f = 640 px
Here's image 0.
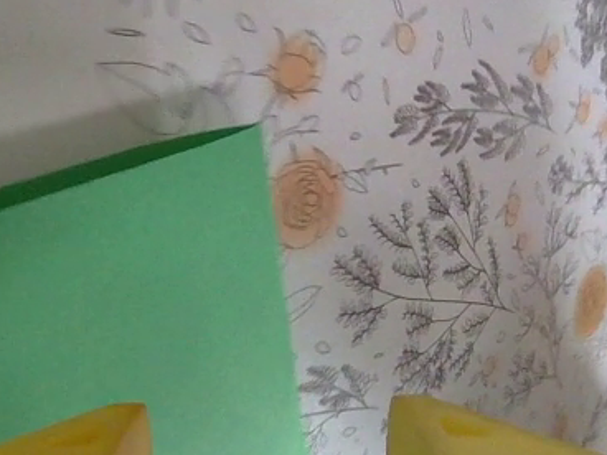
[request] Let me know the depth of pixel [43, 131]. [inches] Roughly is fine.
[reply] ~5 inches
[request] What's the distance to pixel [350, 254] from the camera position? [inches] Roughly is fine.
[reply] ~8 inches
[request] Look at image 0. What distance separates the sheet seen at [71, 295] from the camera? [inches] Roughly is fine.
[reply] ~5 inches
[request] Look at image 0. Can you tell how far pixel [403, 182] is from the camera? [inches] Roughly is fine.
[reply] ~9 inches
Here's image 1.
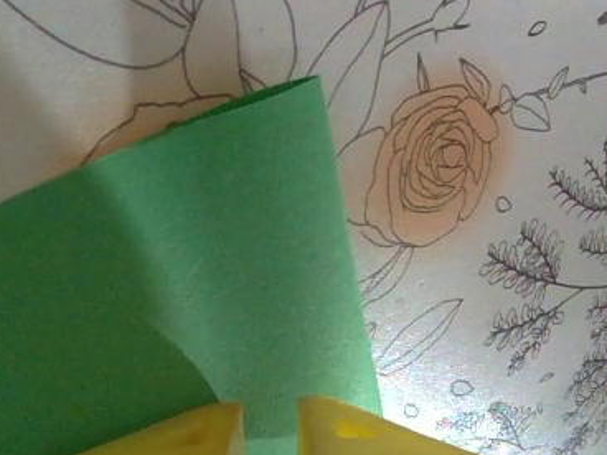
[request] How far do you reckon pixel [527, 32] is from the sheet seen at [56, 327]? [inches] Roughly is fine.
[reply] ~3 inches
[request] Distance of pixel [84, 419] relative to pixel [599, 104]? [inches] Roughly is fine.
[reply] ~4 inches
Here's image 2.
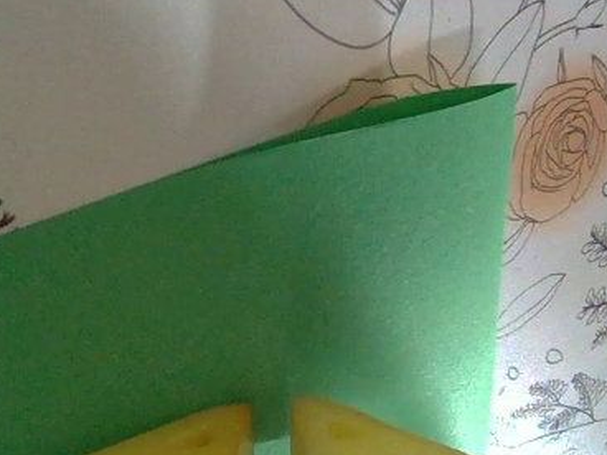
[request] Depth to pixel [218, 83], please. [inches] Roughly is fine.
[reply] ~3 inches
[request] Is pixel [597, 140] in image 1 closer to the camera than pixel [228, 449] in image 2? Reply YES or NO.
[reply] NO
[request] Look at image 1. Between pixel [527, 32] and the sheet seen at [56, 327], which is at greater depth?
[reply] pixel [527, 32]
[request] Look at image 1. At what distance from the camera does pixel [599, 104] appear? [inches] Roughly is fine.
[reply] ~5 inches
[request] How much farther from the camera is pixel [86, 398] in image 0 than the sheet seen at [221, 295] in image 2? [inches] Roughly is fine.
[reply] 2 inches
